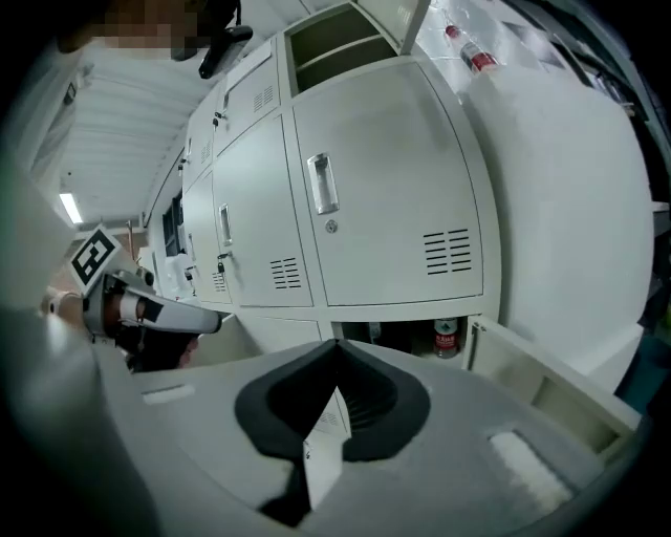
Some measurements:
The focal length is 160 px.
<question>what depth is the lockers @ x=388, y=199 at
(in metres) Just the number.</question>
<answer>0.217</answer>
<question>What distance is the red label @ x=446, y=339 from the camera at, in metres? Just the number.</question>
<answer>0.336</answer>
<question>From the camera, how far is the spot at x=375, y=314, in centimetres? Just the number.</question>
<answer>25.5</answer>
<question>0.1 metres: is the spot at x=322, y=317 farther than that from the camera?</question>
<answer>yes</answer>
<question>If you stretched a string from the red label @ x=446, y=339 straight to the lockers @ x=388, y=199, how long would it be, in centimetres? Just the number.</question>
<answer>37.0</answer>
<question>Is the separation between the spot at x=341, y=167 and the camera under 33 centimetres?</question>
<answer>yes</answer>
